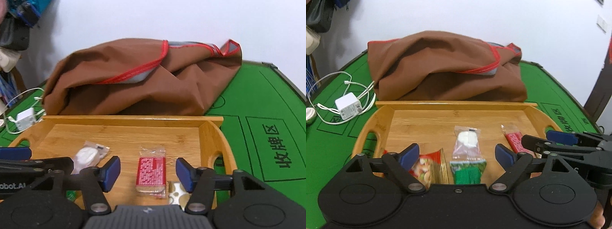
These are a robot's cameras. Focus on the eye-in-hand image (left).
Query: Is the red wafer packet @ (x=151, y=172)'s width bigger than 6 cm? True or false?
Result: false
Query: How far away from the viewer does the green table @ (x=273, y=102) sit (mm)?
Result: 332 mm
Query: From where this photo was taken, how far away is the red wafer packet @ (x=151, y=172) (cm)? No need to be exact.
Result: 20 cm
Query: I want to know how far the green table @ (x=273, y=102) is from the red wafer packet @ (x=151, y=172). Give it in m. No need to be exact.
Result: 0.35 m
